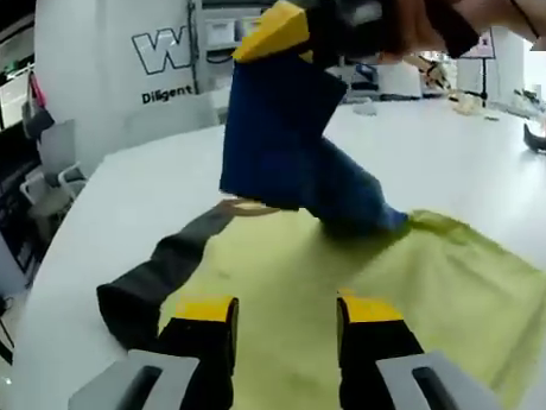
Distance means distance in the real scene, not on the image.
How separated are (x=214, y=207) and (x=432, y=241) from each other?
1.008ft

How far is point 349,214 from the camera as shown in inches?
9.59

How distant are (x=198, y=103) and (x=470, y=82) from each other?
234.7 cm

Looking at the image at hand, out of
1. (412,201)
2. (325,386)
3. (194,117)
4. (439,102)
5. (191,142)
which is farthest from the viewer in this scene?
(439,102)

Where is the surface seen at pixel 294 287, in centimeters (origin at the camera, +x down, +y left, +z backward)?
(7.8, -2.0, -22.9)

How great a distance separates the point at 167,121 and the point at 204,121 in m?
0.178

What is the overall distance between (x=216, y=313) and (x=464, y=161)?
0.603 metres

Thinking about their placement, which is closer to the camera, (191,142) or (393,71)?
(191,142)

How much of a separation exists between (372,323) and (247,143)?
0.382ft

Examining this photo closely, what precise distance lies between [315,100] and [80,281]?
1.127 feet

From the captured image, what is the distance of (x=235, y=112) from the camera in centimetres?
14.2

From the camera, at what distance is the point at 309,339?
174mm

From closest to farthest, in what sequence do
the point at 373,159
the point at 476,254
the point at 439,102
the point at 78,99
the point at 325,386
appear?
the point at 325,386, the point at 476,254, the point at 373,159, the point at 439,102, the point at 78,99

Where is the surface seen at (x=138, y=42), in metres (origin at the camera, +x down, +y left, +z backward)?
(-1.600, 1.395, -1.880)

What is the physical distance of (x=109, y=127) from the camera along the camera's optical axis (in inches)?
80.65

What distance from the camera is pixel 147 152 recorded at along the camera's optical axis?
780mm

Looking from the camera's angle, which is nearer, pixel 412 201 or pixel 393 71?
pixel 412 201

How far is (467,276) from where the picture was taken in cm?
19.4

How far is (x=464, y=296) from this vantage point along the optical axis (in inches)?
6.89

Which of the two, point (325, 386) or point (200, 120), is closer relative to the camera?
point (325, 386)

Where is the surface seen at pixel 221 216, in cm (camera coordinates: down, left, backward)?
(1.7, 7.3, -35.4)

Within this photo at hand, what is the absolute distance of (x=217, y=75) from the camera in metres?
2.402

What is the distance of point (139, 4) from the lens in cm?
168.6
